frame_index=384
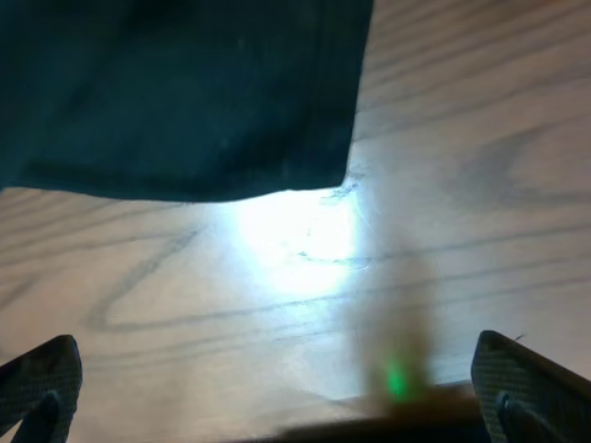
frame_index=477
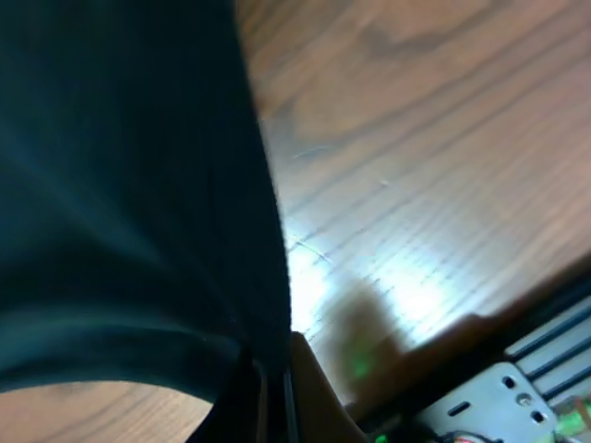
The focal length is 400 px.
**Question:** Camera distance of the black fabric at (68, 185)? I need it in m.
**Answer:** 0.249 m

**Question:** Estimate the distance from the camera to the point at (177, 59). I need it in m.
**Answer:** 0.228 m

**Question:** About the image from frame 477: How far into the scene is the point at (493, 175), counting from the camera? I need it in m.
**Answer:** 0.247 m

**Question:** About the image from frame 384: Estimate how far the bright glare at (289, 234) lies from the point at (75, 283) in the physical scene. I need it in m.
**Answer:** 0.133 m

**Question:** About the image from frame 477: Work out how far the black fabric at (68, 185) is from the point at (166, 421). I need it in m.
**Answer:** 0.189 m

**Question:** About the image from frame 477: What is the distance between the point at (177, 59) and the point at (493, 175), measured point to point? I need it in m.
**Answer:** 0.200 m

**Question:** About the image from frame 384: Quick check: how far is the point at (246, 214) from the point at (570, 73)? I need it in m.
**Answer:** 0.145 m

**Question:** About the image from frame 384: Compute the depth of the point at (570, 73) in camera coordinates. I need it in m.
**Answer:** 0.157 m

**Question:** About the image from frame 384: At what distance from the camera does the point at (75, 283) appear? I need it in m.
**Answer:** 0.229 m

